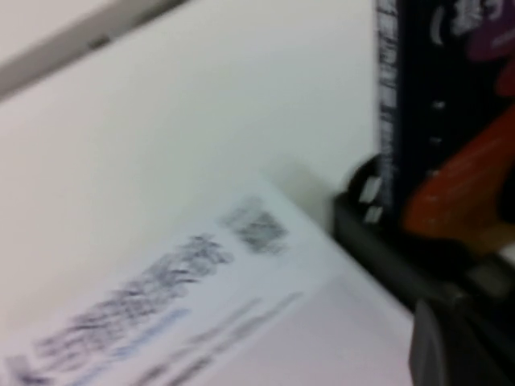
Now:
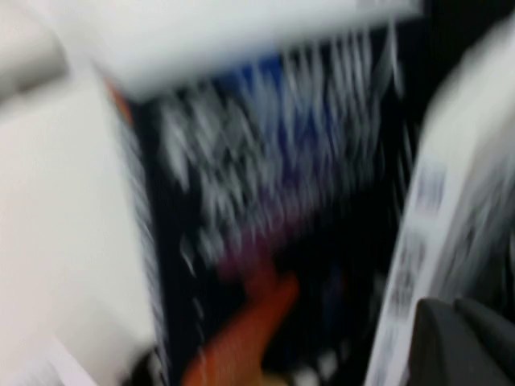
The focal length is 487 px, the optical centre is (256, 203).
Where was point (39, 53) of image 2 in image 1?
out of view
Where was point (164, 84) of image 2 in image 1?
out of view
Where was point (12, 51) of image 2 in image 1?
out of view
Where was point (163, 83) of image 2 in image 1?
out of view
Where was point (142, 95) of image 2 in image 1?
out of view
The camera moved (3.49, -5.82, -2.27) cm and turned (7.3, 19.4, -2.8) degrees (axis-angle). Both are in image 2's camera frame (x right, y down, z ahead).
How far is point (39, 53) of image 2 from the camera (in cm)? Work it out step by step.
Match in image 1: out of view, so can't triangulate
Depth by eye ≈ 67.4 cm
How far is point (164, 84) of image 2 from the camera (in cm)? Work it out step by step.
Match in image 1: out of view, so can't triangulate
Depth by eye ≈ 18.1 cm
